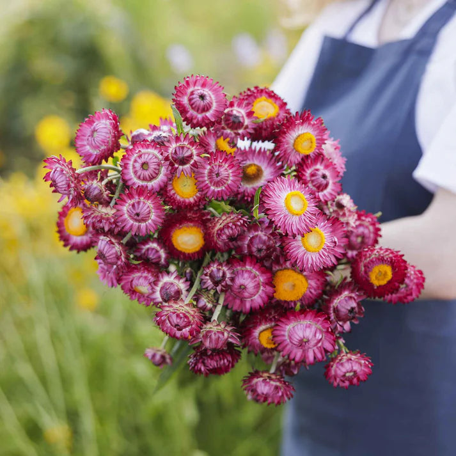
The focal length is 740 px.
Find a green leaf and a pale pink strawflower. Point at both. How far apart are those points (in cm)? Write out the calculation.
Green leaf: pixel (178, 119), depth ≈ 59.4 cm
Pale pink strawflower: pixel (98, 137), depth ≈ 57.8 cm
Gap in the image plane ≈ 6.3 cm
Depth gap = 59.4 - 57.8 = 1.6 cm
Distance = sqrt(gap in the image plane^2 + depth gap^2) = sqrt(6.3^2 + 1.6^2) = 6.5 cm
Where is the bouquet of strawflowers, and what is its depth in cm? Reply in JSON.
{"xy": [231, 234], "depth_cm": 55.3}
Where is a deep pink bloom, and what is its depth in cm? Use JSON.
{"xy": [317, 244], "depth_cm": 55.4}
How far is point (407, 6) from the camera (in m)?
0.874
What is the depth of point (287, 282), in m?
0.575
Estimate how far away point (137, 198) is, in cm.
55.1
